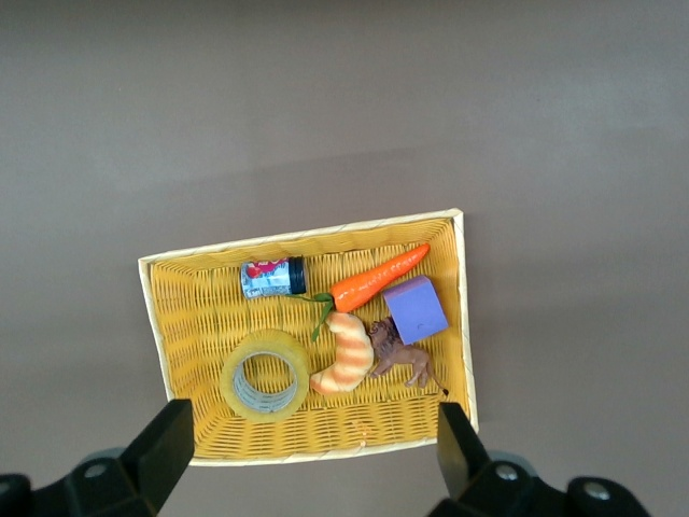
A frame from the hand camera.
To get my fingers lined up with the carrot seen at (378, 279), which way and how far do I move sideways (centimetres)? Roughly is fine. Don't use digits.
Five centimetres to the right
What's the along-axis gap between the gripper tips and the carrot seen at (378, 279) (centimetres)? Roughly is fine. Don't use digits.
Thirty-six centimetres
